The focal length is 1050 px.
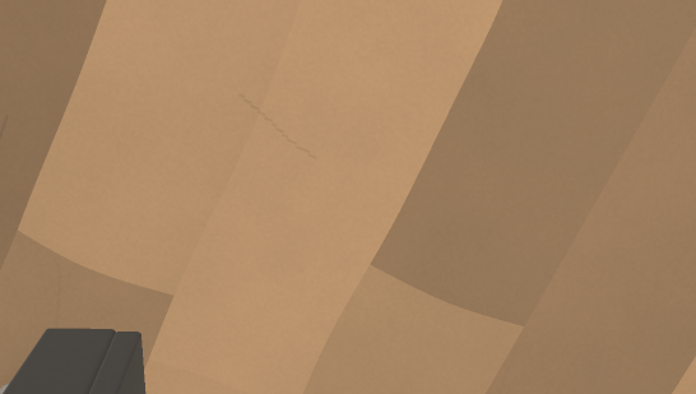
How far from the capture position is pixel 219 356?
220 mm

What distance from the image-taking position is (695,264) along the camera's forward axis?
21.2 cm

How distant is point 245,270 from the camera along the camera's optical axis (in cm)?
21.3

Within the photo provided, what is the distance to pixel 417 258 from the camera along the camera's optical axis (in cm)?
21.2

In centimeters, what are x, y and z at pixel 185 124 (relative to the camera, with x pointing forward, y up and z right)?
(20.2, 1.4, -3.2)

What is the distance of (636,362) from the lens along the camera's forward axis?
220 millimetres

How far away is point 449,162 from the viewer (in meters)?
0.205

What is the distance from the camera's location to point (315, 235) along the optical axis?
21.0 cm

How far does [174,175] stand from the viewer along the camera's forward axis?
8.11 inches

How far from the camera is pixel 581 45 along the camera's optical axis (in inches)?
7.72

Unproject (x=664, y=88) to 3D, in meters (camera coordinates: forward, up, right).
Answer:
(0.199, 0.021, 0.060)
